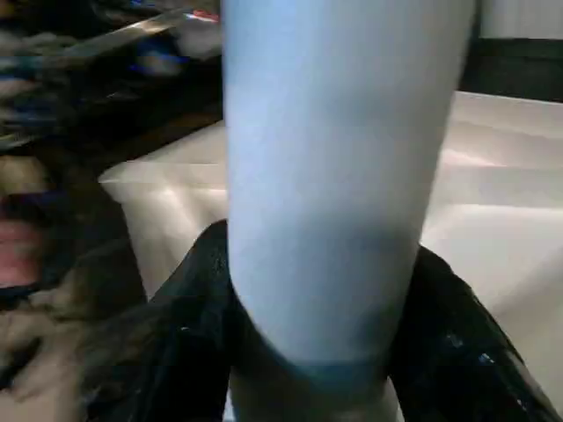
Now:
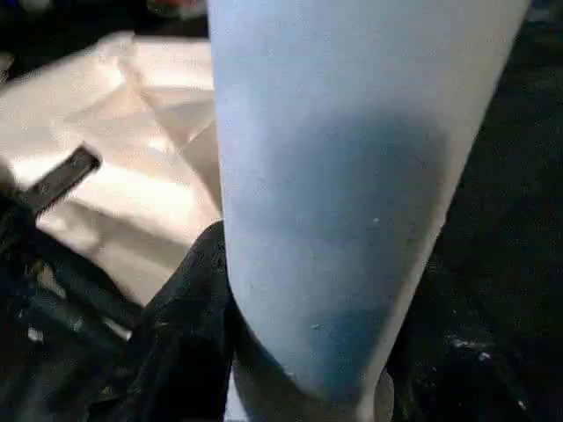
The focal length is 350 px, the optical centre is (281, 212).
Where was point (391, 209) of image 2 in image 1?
moved
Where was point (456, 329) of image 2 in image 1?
on the gripper
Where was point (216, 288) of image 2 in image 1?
on the gripper
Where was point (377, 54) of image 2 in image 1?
out of view
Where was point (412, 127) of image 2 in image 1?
moved
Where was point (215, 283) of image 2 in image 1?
on the gripper
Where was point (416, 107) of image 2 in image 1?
moved
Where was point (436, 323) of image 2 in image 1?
on the gripper
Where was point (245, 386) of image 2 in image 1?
on the gripper
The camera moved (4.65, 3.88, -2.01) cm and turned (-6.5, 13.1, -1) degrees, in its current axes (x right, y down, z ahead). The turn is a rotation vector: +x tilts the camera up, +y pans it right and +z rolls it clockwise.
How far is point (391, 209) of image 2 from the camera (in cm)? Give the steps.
Same point in image 1: it moved, so can't triangulate
Estimated depth ≈ 5.1 cm
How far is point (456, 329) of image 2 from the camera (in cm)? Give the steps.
Same point in image 1: it moves with the camera, so can't triangulate
Estimated depth ≈ 6.2 cm
